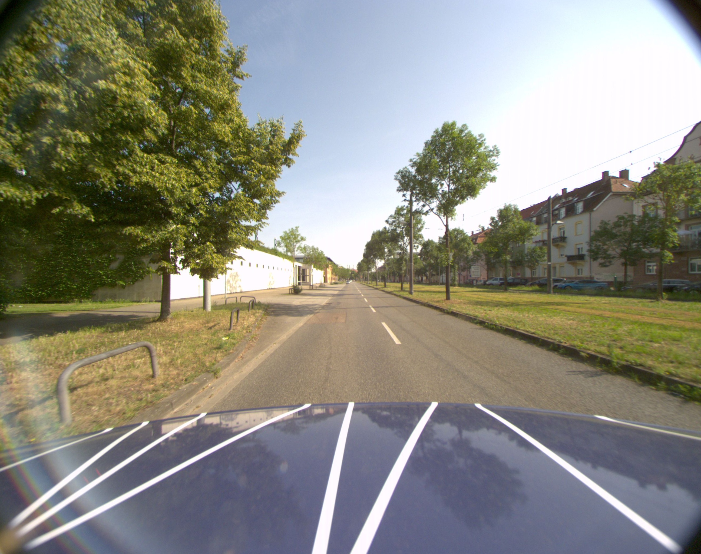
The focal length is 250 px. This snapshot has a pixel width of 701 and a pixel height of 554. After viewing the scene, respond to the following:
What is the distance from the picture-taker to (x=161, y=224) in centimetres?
821

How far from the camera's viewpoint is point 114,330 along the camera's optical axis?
7.73 m

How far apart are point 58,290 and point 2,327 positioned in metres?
11.3

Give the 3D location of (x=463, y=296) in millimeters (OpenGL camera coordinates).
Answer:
(8110, -1240, -17853)

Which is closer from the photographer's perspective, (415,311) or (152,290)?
(415,311)

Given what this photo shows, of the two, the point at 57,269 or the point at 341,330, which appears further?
the point at 57,269

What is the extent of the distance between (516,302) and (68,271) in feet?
93.3

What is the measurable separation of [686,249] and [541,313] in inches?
1320

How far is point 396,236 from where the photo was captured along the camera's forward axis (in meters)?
23.9

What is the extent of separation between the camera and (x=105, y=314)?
1144 centimetres

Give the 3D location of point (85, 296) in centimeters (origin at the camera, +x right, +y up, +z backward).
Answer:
(-1778, -109, -1641)

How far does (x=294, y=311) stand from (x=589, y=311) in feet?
43.9

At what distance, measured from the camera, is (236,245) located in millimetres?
7974

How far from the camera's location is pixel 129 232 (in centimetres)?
705

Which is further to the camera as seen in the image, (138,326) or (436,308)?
(436,308)

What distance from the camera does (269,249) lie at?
128ft

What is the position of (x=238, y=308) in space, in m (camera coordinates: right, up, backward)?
(-6.11, -1.54, -13.21)

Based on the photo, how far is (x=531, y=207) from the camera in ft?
191

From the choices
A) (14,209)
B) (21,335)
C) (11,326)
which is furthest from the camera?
(11,326)

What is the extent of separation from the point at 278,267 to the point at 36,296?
92.7 feet

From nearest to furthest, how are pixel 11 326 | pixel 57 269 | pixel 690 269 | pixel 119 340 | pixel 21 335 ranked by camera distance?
pixel 119 340, pixel 21 335, pixel 11 326, pixel 57 269, pixel 690 269

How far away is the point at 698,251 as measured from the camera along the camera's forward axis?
86.0ft

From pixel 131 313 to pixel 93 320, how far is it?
1.92 m
